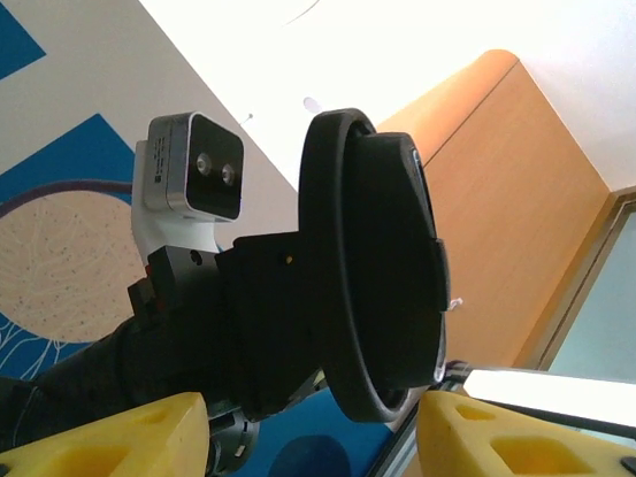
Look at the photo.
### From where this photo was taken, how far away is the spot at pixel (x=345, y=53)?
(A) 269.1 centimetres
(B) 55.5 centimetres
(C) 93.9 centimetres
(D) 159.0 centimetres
(D)

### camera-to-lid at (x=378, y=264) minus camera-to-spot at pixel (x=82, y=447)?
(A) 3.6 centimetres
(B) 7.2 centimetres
(B)

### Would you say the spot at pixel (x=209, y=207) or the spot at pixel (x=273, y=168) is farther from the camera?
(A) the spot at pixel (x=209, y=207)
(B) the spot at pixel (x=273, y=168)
(B)

